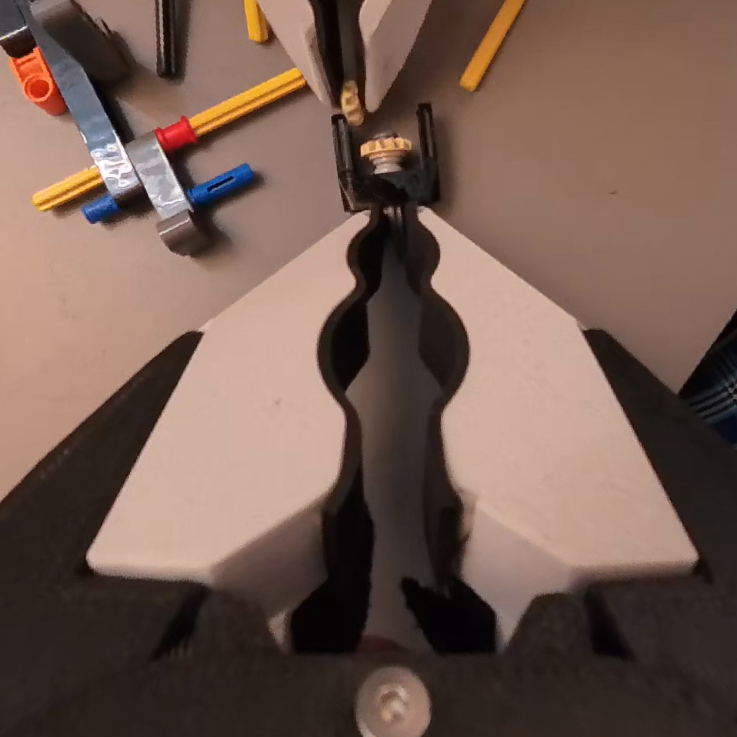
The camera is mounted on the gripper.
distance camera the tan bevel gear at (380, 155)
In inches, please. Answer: It's roughly 5.5 inches from the lens.
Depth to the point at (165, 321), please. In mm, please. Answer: That's 153 millimeters.
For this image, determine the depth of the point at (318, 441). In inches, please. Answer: Approximately 3.1 inches.
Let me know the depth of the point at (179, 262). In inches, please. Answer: Close to 6.0 inches.
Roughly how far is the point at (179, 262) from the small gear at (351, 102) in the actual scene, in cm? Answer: About 5.7 centimeters.
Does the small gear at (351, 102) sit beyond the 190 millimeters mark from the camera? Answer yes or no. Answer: No
